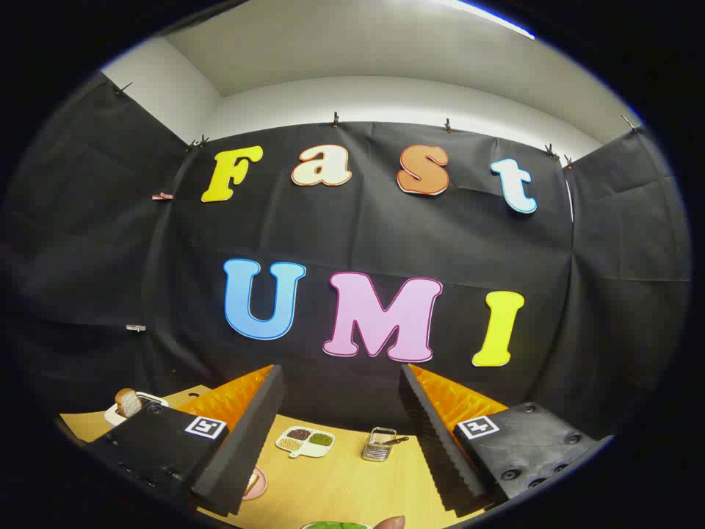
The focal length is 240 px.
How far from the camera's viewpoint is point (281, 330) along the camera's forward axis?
725mm

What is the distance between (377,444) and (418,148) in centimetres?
109.5

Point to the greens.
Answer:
(335,525)

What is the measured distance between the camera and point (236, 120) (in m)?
1.02

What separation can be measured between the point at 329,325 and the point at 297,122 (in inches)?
40.74

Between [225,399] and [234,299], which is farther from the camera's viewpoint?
[234,299]

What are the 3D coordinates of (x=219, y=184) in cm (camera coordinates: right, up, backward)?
(-58.0, 41.1, -89.4)

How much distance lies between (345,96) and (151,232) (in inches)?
47.95

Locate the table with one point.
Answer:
[348, 485]

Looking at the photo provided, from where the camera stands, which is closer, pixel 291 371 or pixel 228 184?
pixel 291 371

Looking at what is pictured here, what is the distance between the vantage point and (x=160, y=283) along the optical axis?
2.786 feet

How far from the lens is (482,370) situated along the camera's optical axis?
613 millimetres

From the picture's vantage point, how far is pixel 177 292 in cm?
83.7

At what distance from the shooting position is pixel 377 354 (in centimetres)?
66.8

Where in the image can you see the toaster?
(136, 405)

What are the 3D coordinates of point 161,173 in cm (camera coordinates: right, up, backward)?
(-98.7, 56.1, -87.0)

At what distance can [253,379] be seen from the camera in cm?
11.4

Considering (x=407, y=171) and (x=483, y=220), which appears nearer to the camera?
(x=483, y=220)

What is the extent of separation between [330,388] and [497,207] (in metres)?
0.88

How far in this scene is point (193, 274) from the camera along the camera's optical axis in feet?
2.73
